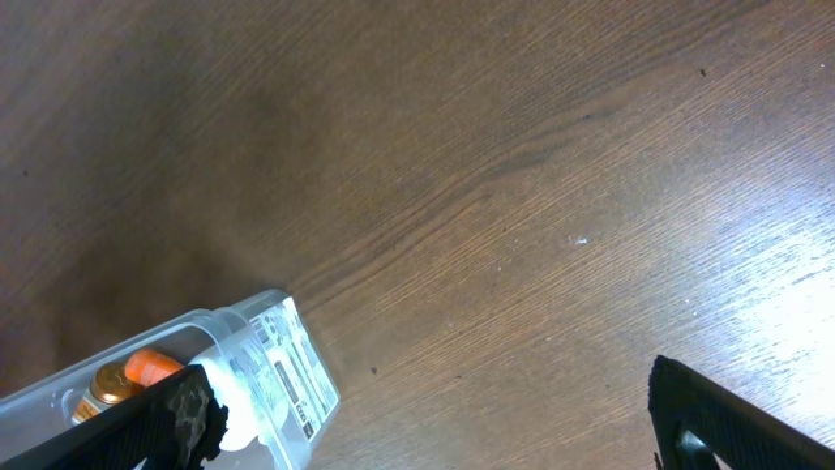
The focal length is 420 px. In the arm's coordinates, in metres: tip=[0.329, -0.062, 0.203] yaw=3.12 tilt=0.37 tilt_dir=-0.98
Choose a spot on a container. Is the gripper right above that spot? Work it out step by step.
Container: at (256, 332)
Spot straight below the gripper: (479, 245)
Gap right in the image ≈ -0.139 m
Gap up in the image ≈ -0.054 m
Image right, in the arm's axes = (cos(yaw), sin(yaw)) = (cos(3.12), sin(3.12)) = (-1.000, 0.022)
Image up, in the arm's axes = (-sin(yaw), cos(yaw)) = (-0.022, -1.000)
Move = gap right * image right + gap up * image up = -0.139 * (-1.000, 0.022) + (-0.054) * (-0.022, -1.000) = (0.140, 0.051) m
Target = tip + move = (0.329, -0.062) + (0.140, 0.051) = (0.469, -0.011) m
Length of the move = sqrt(0.140^2 + 0.051^2) = 0.149 m
Lined up (within 0.02 m)? 0.149 >= 0.02, so no
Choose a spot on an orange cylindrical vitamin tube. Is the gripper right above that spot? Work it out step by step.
Orange cylindrical vitamin tube: at (149, 366)
Spot straight below the gripper: (479, 245)
Gap right in the image ≈ -0.265 m
Gap up in the image ≈ -0.108 m
Image right, in the arm's axes = (cos(yaw), sin(yaw)) = (cos(3.12), sin(3.12)) = (-1.000, 0.022)
Image up, in the arm's axes = (-sin(yaw), cos(yaw)) = (-0.022, -1.000)
Move = gap right * image right + gap up * image up = -0.265 * (-1.000, 0.022) + (-0.108) * (-0.022, -1.000) = (0.267, 0.102) m
Target = tip + move = (0.329, -0.062) + (0.267, 0.102) = (0.596, 0.040) m
Length of the move = sqrt(0.267^2 + 0.102^2) = 0.286 m
Lined up (within 0.02 m)? 0.286 >= 0.02, so no
